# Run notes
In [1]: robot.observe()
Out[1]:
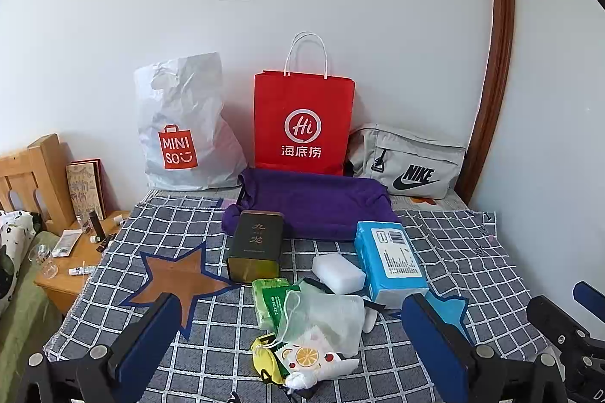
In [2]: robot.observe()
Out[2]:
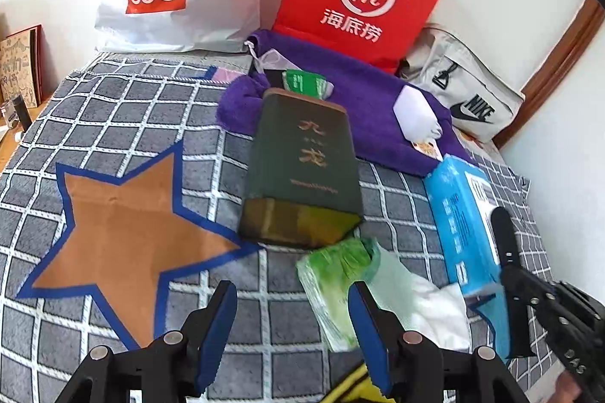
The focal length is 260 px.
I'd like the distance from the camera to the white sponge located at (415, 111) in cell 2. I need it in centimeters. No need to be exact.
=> About 31 centimeters
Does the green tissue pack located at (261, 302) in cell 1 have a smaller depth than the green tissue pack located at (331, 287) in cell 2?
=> No
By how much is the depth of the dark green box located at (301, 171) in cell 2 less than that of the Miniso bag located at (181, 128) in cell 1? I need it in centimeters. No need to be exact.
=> 32 centimeters
